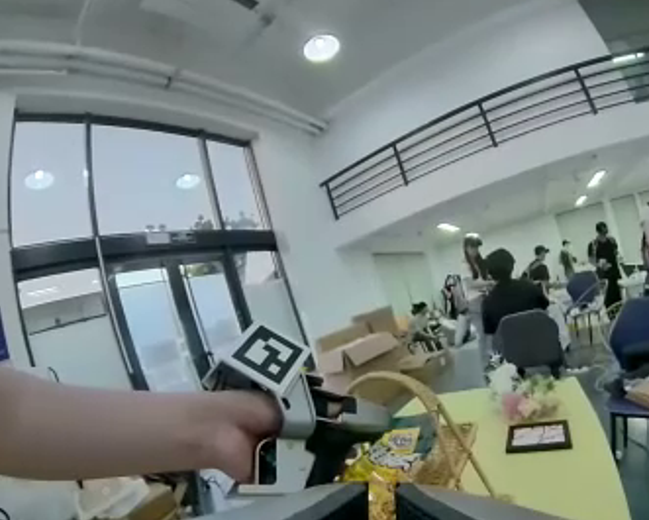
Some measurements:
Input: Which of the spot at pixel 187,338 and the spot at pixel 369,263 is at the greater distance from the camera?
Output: the spot at pixel 369,263
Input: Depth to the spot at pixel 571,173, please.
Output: 3.72 metres
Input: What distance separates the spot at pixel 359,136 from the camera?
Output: 5.24 metres
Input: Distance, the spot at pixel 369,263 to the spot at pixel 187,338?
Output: 3.71 metres
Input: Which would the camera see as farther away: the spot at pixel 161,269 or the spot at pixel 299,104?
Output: the spot at pixel 299,104
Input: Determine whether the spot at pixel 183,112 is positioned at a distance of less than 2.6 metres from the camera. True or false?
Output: false
